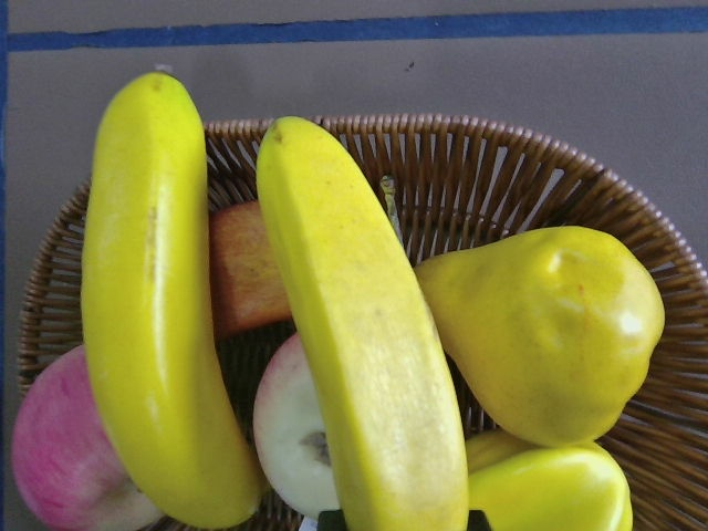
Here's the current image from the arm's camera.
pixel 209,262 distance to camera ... 203 mm
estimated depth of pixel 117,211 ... 169 mm
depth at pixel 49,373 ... 217 mm
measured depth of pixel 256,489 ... 203 mm
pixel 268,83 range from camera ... 257 mm
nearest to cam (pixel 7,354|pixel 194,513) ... Pixel 194,513
